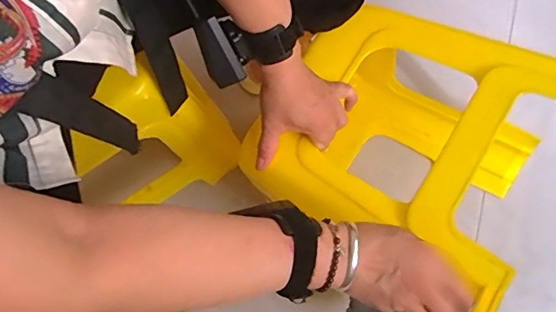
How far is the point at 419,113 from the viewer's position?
74.1 cm

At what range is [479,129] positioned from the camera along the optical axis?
0.457 meters

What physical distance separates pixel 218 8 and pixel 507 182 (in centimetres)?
53.8

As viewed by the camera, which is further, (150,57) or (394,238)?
(150,57)

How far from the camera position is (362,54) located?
0.533m

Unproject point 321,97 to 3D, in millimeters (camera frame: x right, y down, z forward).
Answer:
(47, -62, 490)

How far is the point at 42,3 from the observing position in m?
0.233

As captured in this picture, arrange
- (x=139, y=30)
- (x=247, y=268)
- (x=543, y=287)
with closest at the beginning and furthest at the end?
(x=247, y=268)
(x=139, y=30)
(x=543, y=287)

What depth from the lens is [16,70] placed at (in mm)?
232

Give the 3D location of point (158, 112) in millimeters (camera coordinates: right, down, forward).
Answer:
(-134, -50, 549)

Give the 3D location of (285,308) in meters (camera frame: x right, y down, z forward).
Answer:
(0.014, 0.230, 0.718)

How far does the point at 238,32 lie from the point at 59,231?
0.794ft

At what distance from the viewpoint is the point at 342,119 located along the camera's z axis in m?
0.521

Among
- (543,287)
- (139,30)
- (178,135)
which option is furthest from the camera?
(543,287)

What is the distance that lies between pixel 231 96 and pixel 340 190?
0.378 meters

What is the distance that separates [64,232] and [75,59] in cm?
14.9

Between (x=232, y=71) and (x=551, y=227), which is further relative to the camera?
(x=551, y=227)

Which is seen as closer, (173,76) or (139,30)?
(139,30)

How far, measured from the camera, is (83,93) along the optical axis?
395 millimetres

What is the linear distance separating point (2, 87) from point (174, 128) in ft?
1.169

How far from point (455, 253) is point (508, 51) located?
231mm

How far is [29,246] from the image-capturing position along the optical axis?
0.833 ft

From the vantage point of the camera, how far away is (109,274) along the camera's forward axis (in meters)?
0.283
